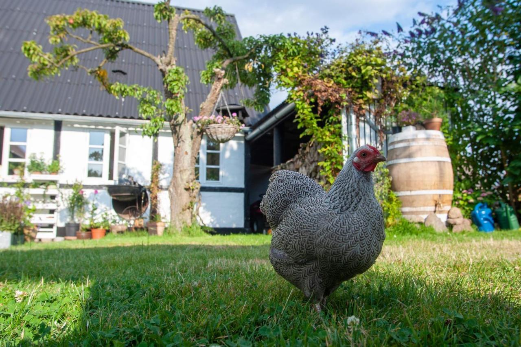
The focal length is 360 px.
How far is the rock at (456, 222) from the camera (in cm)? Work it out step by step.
Edge pixels: (446, 222), (463, 221)
Physical span ≈ 30.6 cm
Span in the image = sqrt((463 - 446)^2 + (222 - 221)^2) = 17 px
Distance from the camera = focal length * physical span / span in the image = 360 * 30.6 / 17 = 648.0 cm
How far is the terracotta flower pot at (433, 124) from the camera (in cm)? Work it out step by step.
Edge pixels: (423, 123), (441, 123)
Physical span ≈ 34.5 cm
Span in the image = 441 - 423 = 18 px
Distance from the camera = focal length * physical span / span in the image = 360 * 34.5 / 18 = 690.0 cm
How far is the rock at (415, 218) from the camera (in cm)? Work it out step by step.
Edge pixels: (404, 217), (423, 217)
Physical span ≈ 35.5 cm
Span in the image = 423 - 404 = 19 px
Distance from the camera = focal length * physical span / span in the image = 360 * 35.5 / 19 = 672.6 cm
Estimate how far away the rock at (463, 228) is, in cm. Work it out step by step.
Edge pixels: (451, 230), (473, 228)
Physical span ≈ 38.5 cm
Span in the image = sqrt((473 - 451)^2 + (230 - 228)^2) = 22 px
Distance from the camera = focal length * physical span / span in the image = 360 * 38.5 / 22 = 630.0 cm
